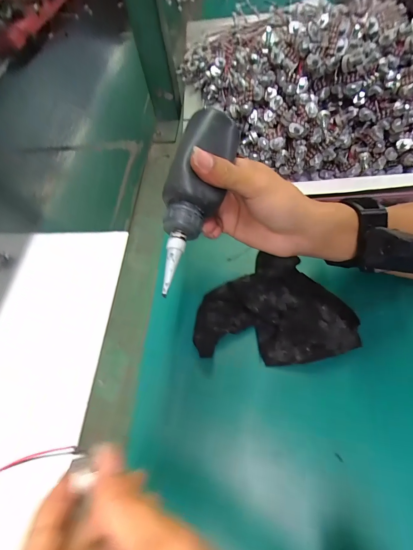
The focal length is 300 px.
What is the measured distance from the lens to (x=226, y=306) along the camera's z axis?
0.32 meters

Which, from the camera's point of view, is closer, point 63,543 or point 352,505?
point 63,543

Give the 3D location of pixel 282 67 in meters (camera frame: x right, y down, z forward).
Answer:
(0.088, -0.241, 0.343)

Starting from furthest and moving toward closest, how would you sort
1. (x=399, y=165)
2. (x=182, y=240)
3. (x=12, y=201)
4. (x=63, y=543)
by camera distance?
(x=12, y=201) > (x=399, y=165) > (x=182, y=240) > (x=63, y=543)

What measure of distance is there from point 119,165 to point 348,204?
0.40 m

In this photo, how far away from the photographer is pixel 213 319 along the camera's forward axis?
12.09 inches

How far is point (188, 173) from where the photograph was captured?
0.714 feet

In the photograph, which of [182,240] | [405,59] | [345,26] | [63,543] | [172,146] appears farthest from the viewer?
[172,146]

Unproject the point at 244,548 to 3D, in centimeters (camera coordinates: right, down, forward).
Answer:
(4.0, 29.1, 31.4)

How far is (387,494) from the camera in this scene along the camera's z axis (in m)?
0.34

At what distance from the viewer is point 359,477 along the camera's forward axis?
0.35m

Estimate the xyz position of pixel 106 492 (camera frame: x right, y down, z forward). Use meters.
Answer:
(-0.048, 0.105, 0.142)

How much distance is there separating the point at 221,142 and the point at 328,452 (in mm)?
380

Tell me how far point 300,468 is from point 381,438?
0.10 metres

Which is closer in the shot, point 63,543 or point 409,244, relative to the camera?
point 63,543

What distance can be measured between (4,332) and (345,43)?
507 mm

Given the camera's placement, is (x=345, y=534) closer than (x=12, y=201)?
Yes

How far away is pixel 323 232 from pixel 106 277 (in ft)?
0.92

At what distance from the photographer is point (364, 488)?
344mm

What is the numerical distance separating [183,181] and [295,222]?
9.8cm

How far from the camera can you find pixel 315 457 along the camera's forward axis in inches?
14.53

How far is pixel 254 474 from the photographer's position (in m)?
0.36

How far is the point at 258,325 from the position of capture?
0.31 meters
